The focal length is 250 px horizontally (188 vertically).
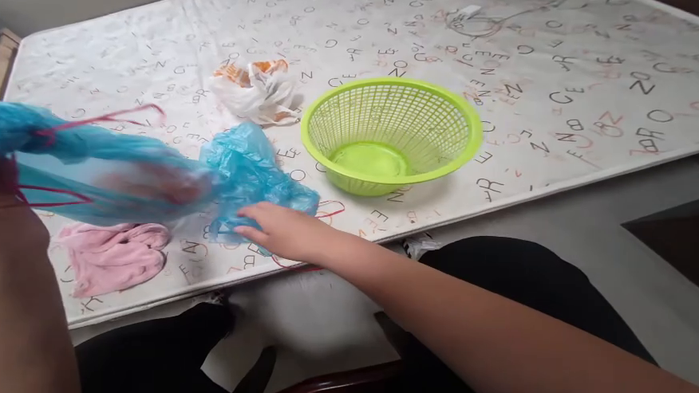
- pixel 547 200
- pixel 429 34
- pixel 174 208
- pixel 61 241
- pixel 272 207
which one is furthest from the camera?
pixel 547 200

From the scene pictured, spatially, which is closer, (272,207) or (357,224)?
(272,207)

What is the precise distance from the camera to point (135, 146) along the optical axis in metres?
0.31

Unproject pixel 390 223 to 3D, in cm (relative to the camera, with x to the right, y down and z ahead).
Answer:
(7.8, 7.0, 55.7)

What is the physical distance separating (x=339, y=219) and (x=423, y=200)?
0.606 feet

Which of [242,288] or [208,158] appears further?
[242,288]

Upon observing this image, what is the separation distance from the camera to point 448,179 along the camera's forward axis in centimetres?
60.2

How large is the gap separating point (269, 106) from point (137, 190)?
425mm

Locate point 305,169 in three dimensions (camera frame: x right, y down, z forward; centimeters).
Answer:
(-10.3, -8.6, 58.0)

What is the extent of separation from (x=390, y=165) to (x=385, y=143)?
67 millimetres

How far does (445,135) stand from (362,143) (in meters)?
0.19

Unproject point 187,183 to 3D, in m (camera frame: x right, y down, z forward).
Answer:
(-0.265, -0.024, 0.360)

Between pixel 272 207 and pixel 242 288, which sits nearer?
pixel 272 207

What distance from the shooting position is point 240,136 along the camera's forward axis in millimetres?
471

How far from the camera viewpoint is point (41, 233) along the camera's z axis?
17.8 centimetres

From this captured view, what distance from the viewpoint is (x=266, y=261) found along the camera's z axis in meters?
0.49

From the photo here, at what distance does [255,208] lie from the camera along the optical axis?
1.073ft

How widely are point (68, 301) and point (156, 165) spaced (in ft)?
1.55

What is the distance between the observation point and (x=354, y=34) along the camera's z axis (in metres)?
0.76

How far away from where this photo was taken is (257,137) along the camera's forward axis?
1.576ft

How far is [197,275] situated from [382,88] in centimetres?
59.9

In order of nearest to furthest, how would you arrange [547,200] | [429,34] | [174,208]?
[174,208] < [429,34] < [547,200]

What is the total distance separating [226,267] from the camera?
48.8 centimetres
